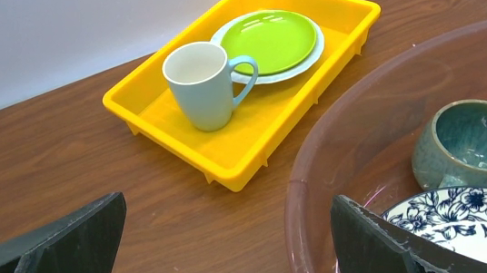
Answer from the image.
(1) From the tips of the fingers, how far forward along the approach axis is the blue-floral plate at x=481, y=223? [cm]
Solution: 6.9 cm.
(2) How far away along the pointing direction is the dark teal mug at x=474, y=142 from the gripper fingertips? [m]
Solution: 0.187 m.
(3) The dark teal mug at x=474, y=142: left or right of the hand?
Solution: Right.
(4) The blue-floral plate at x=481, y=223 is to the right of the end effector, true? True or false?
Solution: True.
